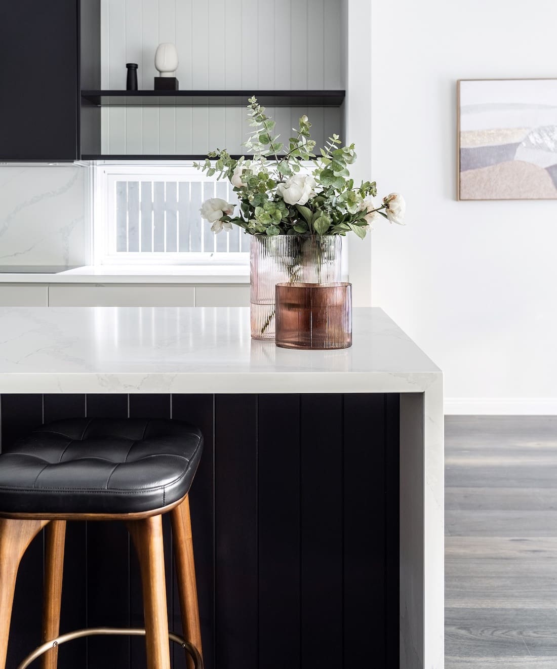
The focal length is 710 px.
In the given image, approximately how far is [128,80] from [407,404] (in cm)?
312

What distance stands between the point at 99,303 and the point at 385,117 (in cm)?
198

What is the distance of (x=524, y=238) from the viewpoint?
4211 mm

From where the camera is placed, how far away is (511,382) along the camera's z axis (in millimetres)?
4309

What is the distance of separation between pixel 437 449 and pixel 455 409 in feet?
10.4

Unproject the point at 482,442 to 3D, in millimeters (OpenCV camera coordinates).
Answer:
(1067, 562, 3732)

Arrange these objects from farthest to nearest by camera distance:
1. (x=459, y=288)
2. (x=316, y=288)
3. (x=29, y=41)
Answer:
1. (x=459, y=288)
2. (x=29, y=41)
3. (x=316, y=288)

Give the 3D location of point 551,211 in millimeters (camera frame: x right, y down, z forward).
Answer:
(1595, -718, 4180)

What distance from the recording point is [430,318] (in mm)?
4289

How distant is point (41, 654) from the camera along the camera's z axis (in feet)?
4.83

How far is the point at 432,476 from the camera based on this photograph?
4.19 feet

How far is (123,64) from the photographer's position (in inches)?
160

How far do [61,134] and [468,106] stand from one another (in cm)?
226

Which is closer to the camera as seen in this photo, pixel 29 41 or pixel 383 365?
pixel 383 365

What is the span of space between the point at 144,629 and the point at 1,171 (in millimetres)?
3311

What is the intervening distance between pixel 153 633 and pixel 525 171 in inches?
143

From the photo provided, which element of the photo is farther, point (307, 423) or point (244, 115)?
point (244, 115)

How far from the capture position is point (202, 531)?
1.66 metres

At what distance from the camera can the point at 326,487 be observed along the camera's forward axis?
1.65 meters

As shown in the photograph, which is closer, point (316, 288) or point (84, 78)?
point (316, 288)

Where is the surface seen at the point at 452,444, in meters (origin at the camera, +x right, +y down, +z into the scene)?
(0.90, 0.57, 3.69)

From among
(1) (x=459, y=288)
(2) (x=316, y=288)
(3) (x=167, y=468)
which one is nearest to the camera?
(3) (x=167, y=468)

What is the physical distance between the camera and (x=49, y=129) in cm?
366
